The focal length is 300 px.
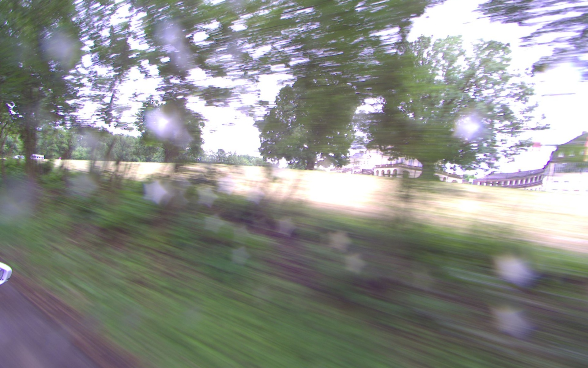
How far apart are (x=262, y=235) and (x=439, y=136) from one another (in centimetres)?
390

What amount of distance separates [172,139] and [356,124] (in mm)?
3381

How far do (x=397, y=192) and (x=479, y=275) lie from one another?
7.70 ft

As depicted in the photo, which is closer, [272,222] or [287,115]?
[287,115]

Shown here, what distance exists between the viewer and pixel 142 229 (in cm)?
606

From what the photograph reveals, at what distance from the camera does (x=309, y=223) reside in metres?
7.67

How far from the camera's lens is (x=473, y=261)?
5.02 meters

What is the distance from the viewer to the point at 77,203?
7.49 m

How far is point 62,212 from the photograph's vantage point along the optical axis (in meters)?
7.06

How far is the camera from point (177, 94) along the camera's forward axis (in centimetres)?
554

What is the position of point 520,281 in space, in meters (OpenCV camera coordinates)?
(3.41, 1.30, 4.58)

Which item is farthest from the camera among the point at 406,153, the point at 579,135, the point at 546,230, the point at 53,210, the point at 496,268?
the point at 546,230

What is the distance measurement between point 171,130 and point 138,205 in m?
1.87

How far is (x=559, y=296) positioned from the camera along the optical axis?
430 cm

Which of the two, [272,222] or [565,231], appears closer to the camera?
[272,222]

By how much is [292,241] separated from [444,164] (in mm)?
3198

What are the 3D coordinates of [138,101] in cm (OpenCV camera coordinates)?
(-601, -332, 1156)

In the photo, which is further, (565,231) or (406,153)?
(565,231)

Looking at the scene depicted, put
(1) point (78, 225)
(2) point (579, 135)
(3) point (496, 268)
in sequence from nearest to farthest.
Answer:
(3) point (496, 268) < (2) point (579, 135) < (1) point (78, 225)

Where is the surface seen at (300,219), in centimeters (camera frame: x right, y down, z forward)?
(12, 67, 780)

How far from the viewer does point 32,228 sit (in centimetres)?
658

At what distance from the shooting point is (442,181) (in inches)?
215

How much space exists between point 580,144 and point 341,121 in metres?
4.88
